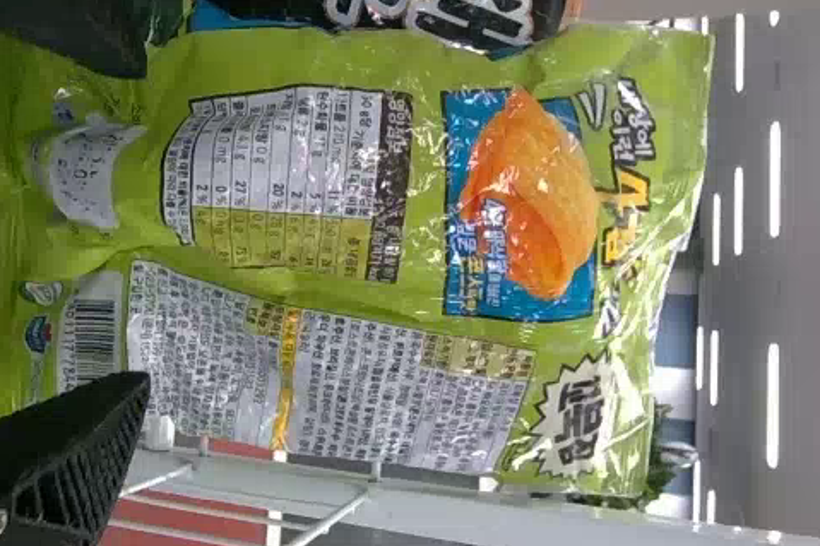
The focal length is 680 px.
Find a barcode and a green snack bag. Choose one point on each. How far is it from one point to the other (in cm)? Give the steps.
Barcode: pixel (93, 319), depth ≈ 20.5 cm
Green snack bag: pixel (389, 247), depth ≈ 19.4 cm
Gap across the image ≈ 9.3 cm
Depth gap = 20.5 - 19.4 = 1.1 cm
Distance = sqrt(gap across the image^2 + depth gap^2) = sqrt(9.3^2 + 1.1^2) = 9.4 cm
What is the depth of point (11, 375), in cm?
21.4
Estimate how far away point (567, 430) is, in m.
0.232
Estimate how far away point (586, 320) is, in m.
0.213
